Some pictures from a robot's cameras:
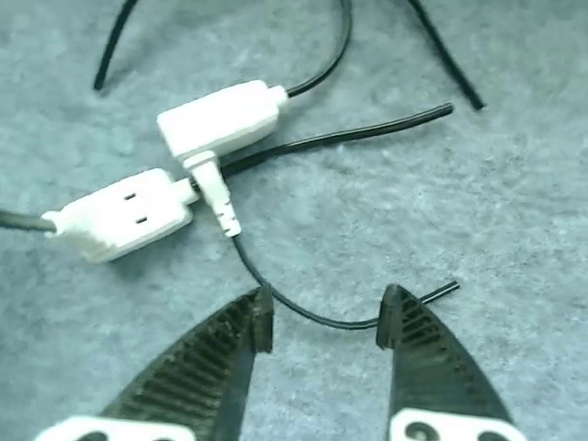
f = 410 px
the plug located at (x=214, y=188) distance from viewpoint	18.2 cm
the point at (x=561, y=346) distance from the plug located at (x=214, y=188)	18.0 cm
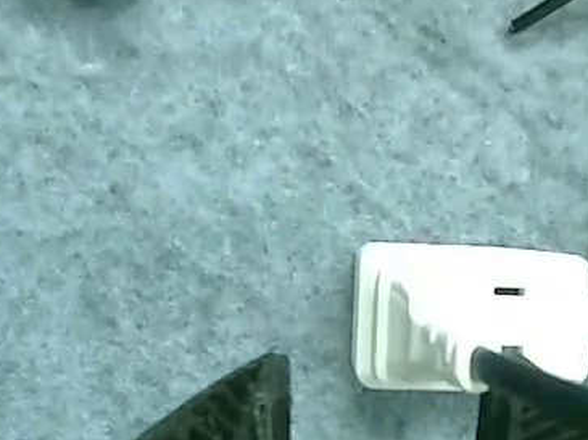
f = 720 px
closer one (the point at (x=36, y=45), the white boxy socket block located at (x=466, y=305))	the white boxy socket block located at (x=466, y=305)
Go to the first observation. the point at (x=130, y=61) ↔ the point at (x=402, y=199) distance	15.0 cm
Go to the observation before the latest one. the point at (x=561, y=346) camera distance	19.9 cm
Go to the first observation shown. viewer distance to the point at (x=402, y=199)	20.1 cm
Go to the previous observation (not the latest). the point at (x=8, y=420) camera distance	20.6 cm
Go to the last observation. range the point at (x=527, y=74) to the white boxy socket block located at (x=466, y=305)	5.8 cm
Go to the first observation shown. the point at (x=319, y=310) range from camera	20.3 cm
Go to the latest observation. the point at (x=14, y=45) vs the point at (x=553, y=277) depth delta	2.4 cm
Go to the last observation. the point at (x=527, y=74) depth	16.2 cm
